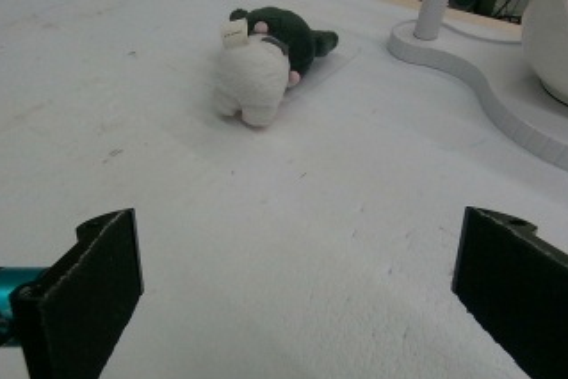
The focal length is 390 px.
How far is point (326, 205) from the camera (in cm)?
22.0
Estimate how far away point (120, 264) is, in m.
0.09
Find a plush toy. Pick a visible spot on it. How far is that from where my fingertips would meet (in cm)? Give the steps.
Where the fingertips would meet: pixel (286, 235), depth ≈ 11.2 cm
Plush toy: pixel (255, 66), depth ≈ 23.8 cm
Ahead = object depth − fingertip depth = 23.8 − 11.2 = 12.6 cm
Right of the fingertips ≈ -0.9 cm
Down from the fingertips ≈ -9.7 cm
Straight-line distance = √(ahead² + right² + down²) = √(12.6² + (-0.9)² + (-9.7)²) = 15.9 cm
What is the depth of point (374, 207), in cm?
21.8
